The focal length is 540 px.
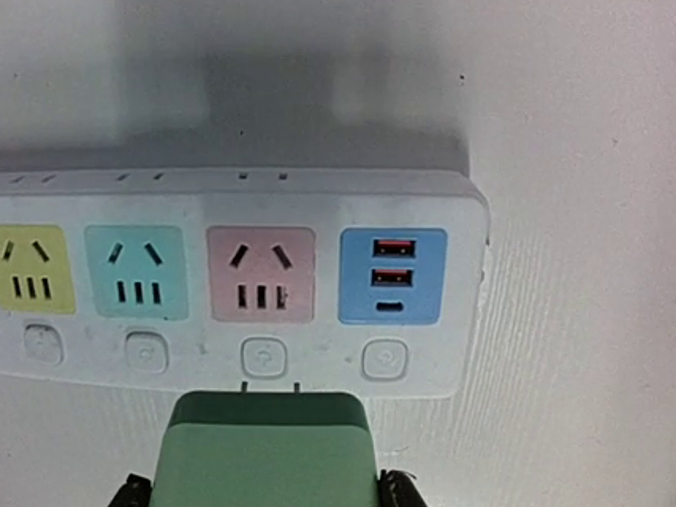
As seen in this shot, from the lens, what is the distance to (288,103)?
18.2 cm

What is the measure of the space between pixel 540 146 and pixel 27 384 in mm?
245

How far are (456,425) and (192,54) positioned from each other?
19.0 cm

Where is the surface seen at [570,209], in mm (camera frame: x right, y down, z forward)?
(92, -16, 201)

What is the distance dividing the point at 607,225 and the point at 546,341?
0.055 m

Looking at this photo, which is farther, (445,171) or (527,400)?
(527,400)

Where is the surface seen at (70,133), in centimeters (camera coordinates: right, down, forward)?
(-9.9, -4.5, 18.2)

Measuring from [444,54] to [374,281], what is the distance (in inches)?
3.20

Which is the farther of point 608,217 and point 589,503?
point 589,503

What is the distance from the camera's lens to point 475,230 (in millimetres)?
171

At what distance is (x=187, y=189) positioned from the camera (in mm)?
165

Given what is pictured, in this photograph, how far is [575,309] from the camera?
217 mm

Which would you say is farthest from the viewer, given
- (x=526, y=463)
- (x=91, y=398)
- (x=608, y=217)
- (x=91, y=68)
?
(x=526, y=463)

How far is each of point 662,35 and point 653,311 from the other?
4.64 inches

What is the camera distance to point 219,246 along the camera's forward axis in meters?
0.169

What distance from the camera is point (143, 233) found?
0.167 m

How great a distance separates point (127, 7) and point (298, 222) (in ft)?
0.319

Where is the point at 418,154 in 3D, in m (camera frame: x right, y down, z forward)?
(0.029, -0.035, 0.191)

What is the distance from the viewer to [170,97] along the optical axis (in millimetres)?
179

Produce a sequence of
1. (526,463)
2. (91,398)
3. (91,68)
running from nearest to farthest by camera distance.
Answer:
(91,68) → (91,398) → (526,463)

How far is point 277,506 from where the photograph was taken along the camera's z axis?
8.2 cm

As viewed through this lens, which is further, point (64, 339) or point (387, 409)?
point (387, 409)

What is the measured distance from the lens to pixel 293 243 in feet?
0.557
